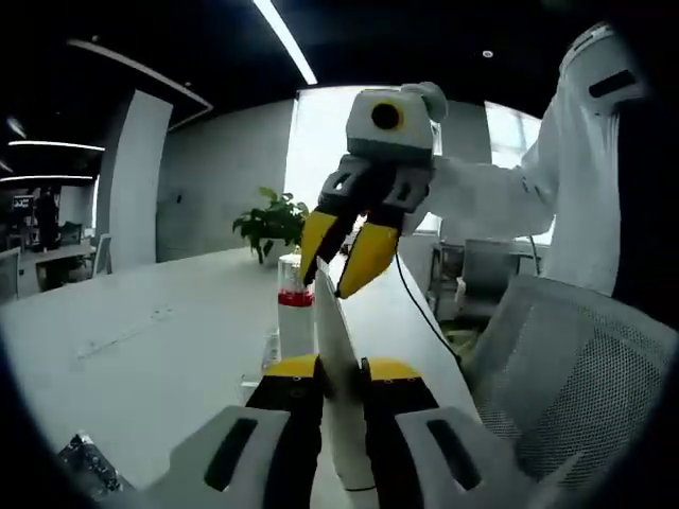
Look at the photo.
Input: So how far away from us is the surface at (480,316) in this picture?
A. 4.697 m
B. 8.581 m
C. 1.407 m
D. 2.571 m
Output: C
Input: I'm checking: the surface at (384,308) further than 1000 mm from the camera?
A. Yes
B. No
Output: B
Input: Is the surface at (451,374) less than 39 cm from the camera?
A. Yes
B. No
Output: A
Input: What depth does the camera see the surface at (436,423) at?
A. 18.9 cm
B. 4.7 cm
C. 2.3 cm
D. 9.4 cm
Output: B
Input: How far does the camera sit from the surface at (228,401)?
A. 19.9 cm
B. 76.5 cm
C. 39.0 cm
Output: A
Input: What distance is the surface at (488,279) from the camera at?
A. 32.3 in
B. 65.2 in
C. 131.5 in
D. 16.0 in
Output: B
